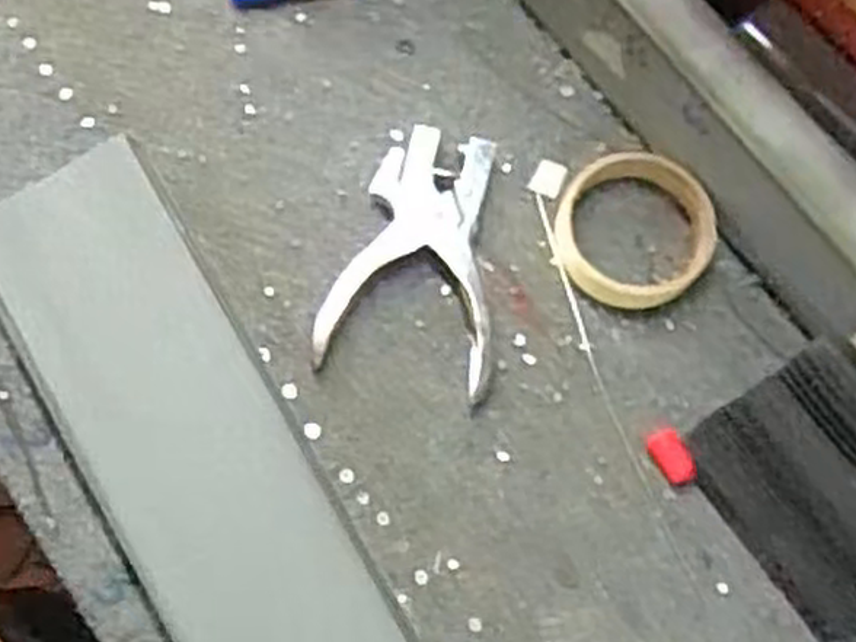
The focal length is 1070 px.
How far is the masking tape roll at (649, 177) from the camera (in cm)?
59.7
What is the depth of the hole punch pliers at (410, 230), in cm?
59.9
